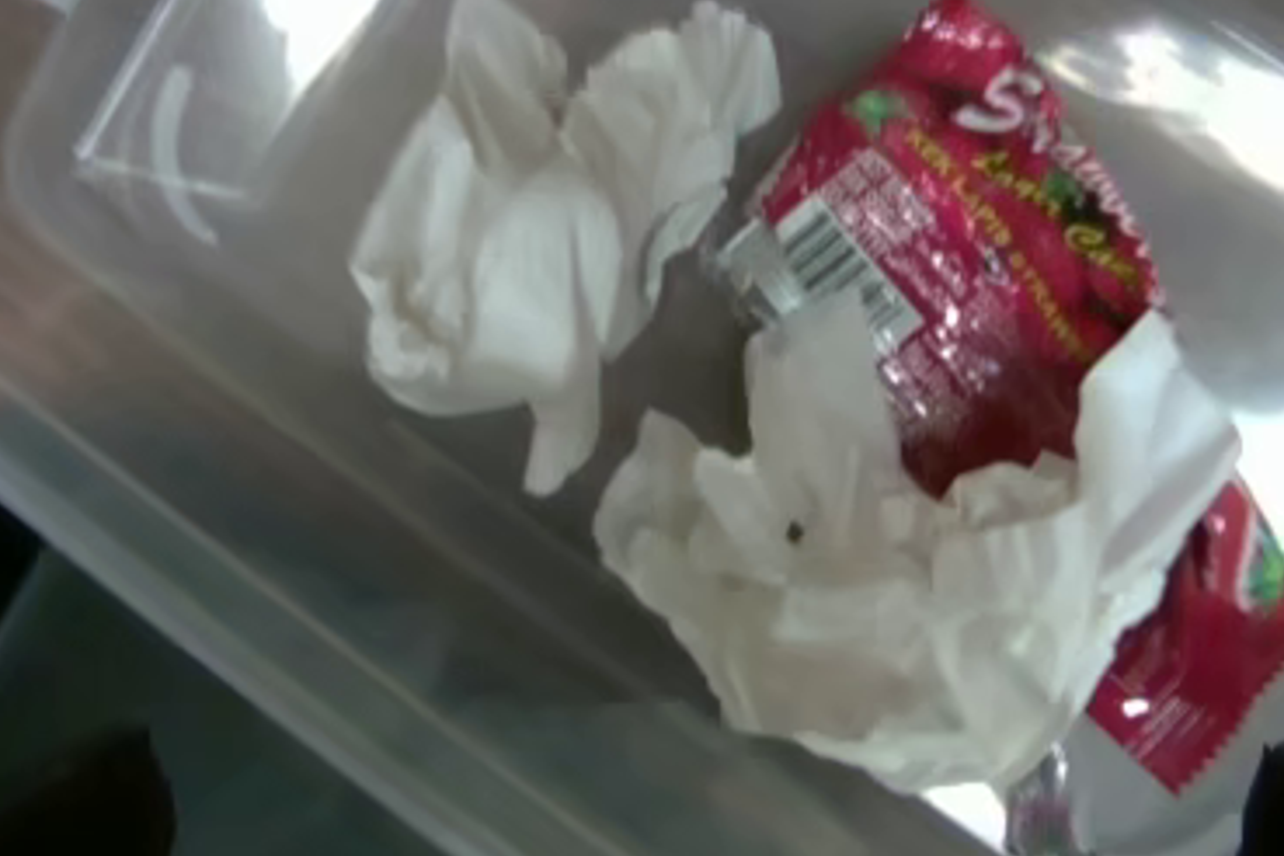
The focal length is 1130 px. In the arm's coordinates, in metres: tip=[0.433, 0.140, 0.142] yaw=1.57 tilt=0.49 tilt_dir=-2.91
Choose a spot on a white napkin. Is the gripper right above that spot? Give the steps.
White napkin: at (896, 621)
Where the gripper would land: (769, 604)
Gap right in the picture ≈ 0.021 m
Gap up in the picture ≈ -0.002 m
Picture right, in the arm's axes = (cos(yaw), sin(yaw)) = (cos(1.57), sin(1.57)) = (0.001, 1.000)
Picture up, in the arm's axes = (-sin(yaw), cos(yaw)) = (-1.000, 0.001)
Move = gap right × picture right + gap up × picture up = 0.021 × (0.001, 1.000) + (-0.002) × (-1.000, 0.001) = (0.002, 0.021) m
Target = tip + move = (0.433, 0.140) + (0.002, 0.021) = (0.435, 0.161) m
Length of the move = √(0.002² + 0.021²) = 0.021 m
Lined up (within 0.02 m)? 0.021 ≥ 0.02, so no
